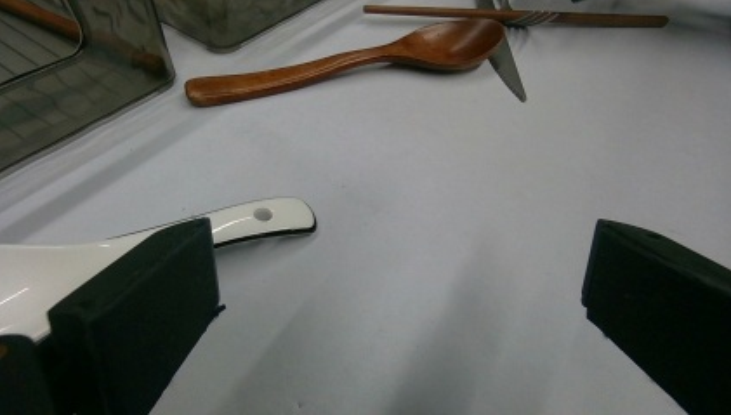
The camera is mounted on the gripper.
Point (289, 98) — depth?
19.1 cm.
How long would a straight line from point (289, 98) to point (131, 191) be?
8.5 cm.
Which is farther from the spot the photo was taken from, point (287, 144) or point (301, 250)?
Point (287, 144).
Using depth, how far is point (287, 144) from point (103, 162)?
7.5 cm.
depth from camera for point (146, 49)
16.4 cm.
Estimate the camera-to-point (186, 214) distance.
14.2 cm.
